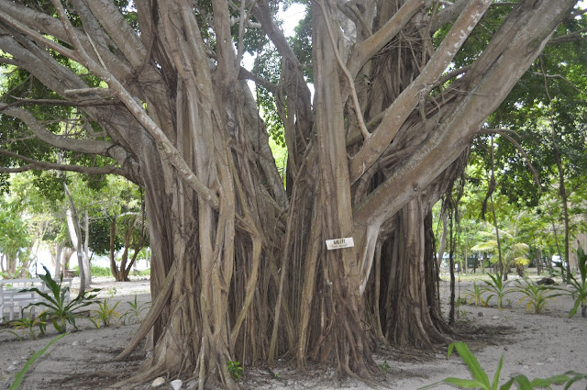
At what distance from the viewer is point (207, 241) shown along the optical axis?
3.53 meters

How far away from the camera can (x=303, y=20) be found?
6.66 meters

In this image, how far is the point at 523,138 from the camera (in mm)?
5191

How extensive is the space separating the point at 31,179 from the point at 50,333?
9368 millimetres

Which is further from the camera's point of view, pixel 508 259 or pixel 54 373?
pixel 508 259

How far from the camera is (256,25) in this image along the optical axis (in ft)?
19.6

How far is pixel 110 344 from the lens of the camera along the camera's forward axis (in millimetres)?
4938

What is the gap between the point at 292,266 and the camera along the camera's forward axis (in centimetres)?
413

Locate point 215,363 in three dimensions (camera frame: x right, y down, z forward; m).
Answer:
(-0.51, 1.09, 3.32)

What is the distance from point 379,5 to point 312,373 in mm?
3438

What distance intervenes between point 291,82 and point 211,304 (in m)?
2.29

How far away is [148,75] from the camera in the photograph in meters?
3.92

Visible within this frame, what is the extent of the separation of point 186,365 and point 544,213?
10462mm

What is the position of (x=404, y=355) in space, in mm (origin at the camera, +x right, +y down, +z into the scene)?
(870, 1263, 4043)

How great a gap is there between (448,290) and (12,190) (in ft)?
40.6

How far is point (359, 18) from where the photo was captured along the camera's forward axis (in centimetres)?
428

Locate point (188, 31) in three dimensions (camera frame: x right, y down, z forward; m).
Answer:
(-0.73, -1.13, 3.56)

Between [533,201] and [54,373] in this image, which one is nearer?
[54,373]

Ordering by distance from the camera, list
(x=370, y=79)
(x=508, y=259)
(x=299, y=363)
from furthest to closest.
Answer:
(x=508, y=259)
(x=370, y=79)
(x=299, y=363)

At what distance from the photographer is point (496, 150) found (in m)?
6.86

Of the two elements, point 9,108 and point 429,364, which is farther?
point 9,108

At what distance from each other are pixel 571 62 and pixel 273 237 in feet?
13.4

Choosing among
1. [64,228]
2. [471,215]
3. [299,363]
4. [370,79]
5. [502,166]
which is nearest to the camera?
[299,363]
